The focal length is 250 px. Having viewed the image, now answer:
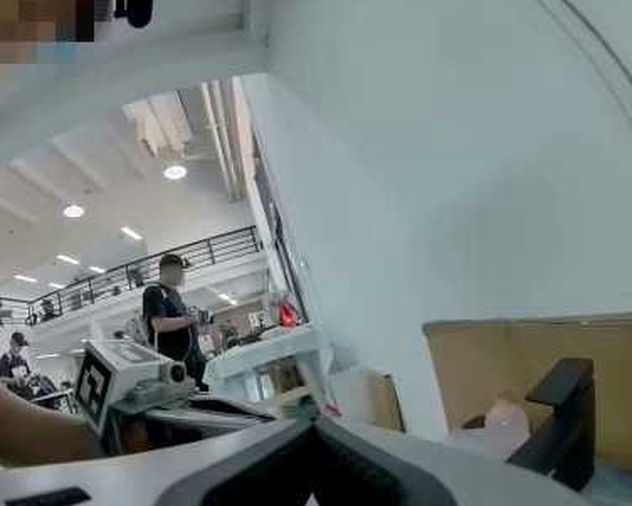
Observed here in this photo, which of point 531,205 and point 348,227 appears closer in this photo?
point 531,205

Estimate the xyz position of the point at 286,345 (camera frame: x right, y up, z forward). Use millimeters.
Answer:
(-157, -482, 1265)

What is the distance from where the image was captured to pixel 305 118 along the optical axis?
126.8 centimetres

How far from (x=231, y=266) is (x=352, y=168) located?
20.191ft

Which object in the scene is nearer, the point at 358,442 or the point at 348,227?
the point at 358,442

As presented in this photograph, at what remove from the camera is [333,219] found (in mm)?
1240

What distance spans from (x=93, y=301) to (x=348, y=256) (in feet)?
26.947

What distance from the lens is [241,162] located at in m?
5.966

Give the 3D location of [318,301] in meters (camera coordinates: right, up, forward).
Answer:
(0.020, -0.390, 2.016)

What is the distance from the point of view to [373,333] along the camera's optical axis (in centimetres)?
104.6

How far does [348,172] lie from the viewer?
0.951 m

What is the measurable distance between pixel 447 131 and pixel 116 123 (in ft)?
20.779

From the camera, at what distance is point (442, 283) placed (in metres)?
0.572

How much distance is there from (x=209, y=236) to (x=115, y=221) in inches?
100.79

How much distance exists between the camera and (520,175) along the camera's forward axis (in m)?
0.340

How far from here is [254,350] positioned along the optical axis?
123.1cm

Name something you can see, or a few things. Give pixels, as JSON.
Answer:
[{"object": "faucet", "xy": [563, 422]}]

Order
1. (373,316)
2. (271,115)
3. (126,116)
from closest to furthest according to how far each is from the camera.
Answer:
(373,316)
(271,115)
(126,116)
